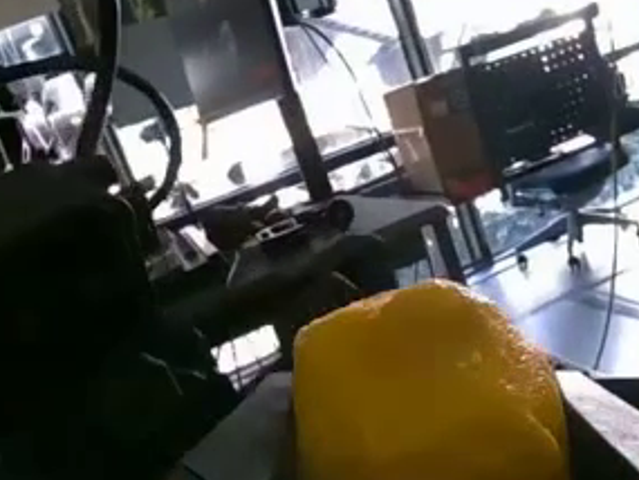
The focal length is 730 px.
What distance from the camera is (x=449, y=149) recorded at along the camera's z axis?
231.2 centimetres

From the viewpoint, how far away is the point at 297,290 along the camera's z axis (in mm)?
943

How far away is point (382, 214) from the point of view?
104.0 cm

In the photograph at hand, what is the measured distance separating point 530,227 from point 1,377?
145.50 inches

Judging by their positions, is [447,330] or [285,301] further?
[285,301]

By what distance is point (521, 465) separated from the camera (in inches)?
3.11

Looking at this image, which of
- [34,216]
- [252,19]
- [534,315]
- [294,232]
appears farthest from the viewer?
[534,315]

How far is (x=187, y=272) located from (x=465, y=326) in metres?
0.91

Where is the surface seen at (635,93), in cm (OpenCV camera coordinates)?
(117.0, -54.2, 264.1)

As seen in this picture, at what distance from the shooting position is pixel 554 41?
2299mm

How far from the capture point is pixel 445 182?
91.38 inches

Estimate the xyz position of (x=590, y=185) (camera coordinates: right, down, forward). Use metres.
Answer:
(1.316, -0.265, 3.461)

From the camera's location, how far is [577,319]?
297.1 cm

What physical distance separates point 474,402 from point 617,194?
13.845ft

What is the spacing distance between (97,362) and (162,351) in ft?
0.06

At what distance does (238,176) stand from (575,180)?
1637mm

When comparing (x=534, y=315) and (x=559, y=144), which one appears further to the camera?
(x=534, y=315)

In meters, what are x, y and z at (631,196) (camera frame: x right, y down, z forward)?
(1.760, -0.247, 4.007)

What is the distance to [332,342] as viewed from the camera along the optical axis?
0.310ft

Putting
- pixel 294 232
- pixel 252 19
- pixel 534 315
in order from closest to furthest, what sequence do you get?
pixel 252 19 < pixel 294 232 < pixel 534 315

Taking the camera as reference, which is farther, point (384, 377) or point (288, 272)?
point (288, 272)

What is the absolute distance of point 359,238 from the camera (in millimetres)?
966
